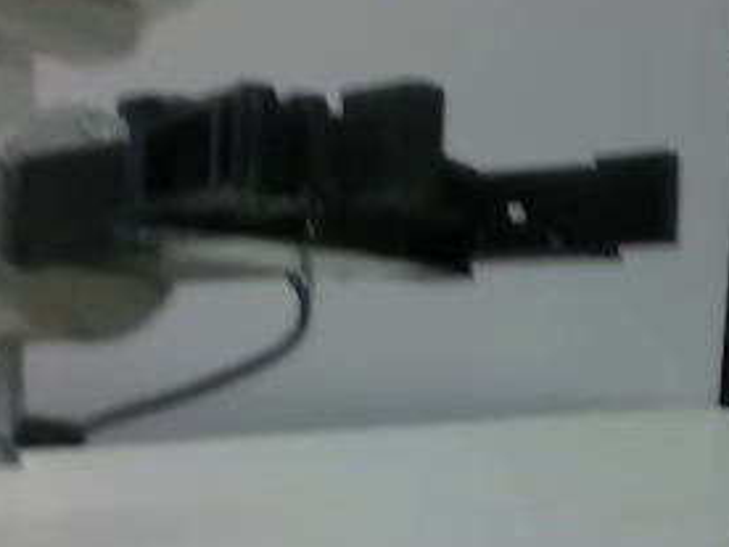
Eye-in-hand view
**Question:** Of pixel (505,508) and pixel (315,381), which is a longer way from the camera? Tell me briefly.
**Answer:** Farther: pixel (315,381)

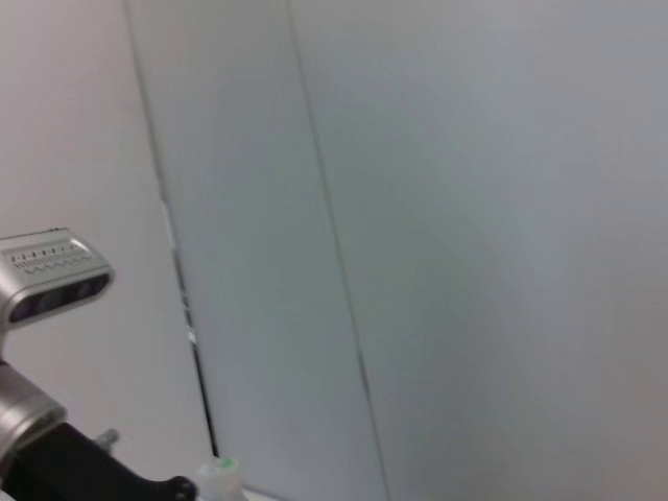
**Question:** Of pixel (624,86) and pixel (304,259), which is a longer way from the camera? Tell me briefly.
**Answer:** Farther: pixel (304,259)

